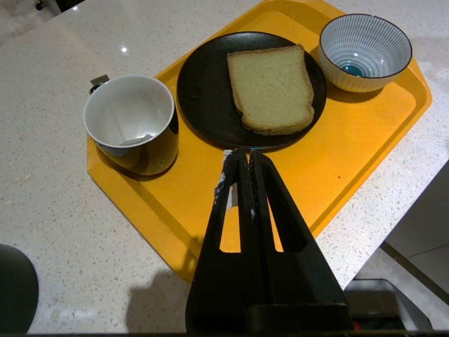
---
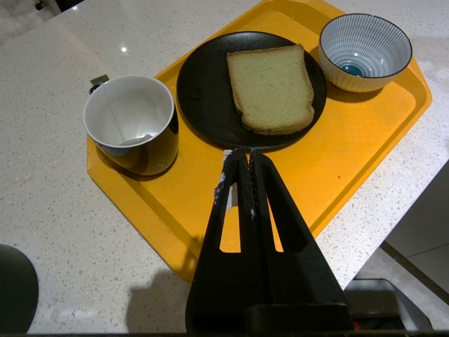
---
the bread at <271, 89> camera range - 0.407 meters
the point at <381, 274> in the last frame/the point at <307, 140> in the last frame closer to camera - the point at <307, 140> in the last frame
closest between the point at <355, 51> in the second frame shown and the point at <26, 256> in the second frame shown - the point at <26, 256> in the second frame shown
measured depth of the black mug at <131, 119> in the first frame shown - 0.358 meters
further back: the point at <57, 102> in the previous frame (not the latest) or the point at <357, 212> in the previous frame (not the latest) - the point at <57, 102> in the previous frame (not the latest)
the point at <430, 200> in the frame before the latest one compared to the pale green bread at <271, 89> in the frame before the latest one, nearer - the pale green bread at <271, 89> in the frame before the latest one
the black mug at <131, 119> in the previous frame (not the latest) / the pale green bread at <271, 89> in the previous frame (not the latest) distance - 0.186 meters
